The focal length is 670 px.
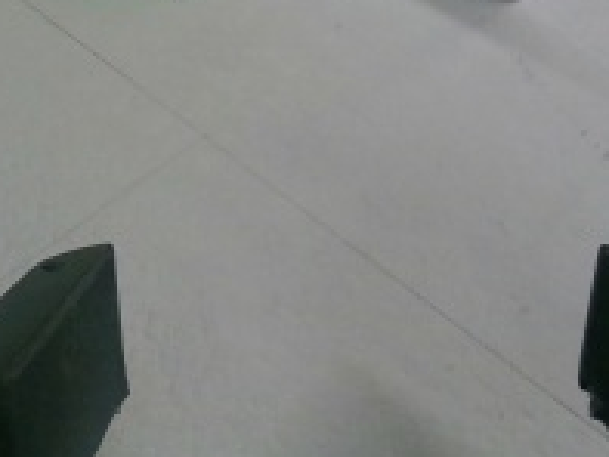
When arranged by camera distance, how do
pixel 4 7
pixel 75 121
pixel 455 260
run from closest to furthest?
1. pixel 455 260
2. pixel 75 121
3. pixel 4 7

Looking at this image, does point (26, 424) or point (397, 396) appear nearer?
point (26, 424)

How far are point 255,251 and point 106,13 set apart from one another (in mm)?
103

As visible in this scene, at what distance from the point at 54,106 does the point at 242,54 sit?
0.187 ft

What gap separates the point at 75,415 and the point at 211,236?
0.087m

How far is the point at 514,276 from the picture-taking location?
159 millimetres

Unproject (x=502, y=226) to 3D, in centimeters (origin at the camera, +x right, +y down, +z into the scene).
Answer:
(4.9, 0.0, 16.8)

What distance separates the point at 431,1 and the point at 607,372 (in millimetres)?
159

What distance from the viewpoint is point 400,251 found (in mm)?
162

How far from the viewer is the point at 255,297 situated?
153 millimetres

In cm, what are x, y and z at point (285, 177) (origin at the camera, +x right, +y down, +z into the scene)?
(-0.5, -1.3, 17.5)

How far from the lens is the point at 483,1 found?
0.730 feet

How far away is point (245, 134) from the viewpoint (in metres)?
0.184

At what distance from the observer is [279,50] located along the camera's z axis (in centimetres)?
20.5

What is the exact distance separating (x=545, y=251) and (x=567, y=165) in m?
0.031

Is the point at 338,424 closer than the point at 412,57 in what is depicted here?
Yes

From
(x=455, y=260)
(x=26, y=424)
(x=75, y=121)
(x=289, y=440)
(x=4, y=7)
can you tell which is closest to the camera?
(x=26, y=424)

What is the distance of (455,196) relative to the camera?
0.173 meters

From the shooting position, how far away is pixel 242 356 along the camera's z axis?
0.474 feet

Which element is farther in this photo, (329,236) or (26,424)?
(329,236)

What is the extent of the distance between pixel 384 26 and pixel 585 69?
6.2 centimetres

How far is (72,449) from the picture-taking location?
0.257 feet

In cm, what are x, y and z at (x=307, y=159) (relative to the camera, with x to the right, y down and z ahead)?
(0.1, -1.8, 17.9)
